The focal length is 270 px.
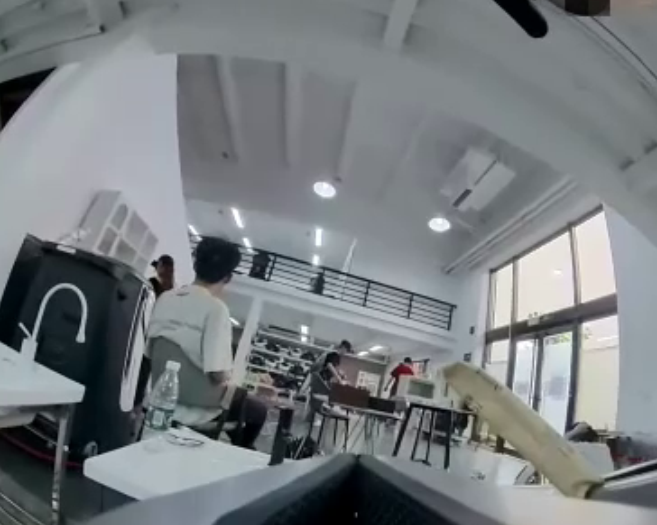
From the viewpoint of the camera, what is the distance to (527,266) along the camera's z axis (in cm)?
512.5

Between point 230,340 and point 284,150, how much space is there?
5659mm

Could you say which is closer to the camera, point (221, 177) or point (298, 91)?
point (298, 91)

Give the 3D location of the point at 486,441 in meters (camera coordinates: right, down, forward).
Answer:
(3.222, 3.516, 4.181)

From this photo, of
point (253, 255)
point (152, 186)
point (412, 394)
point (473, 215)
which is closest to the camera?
point (412, 394)

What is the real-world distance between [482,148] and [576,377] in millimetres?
4306

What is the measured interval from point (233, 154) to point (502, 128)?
6.05m

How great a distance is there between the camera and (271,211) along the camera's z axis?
6847mm

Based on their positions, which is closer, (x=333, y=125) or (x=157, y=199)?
(x=157, y=199)

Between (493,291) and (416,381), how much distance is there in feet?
15.44

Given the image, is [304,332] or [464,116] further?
[304,332]

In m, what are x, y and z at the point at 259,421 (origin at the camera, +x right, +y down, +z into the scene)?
(-0.428, 0.908, 1.396)

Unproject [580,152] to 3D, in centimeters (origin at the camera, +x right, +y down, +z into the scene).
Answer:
(156.8, -81.1, 135.1)

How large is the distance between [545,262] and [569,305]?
1.24 metres

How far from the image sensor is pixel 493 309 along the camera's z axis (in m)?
5.75

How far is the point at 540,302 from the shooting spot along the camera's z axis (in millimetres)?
4398

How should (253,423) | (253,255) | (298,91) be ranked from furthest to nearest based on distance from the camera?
1. (253,255)
2. (298,91)
3. (253,423)

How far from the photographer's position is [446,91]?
1.41 metres

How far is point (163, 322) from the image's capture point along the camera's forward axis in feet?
3.49

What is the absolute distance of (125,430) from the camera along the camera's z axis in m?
1.23

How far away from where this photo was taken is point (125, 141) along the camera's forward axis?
7.842 feet

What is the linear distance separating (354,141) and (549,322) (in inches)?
199.58

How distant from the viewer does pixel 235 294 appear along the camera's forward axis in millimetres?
6336
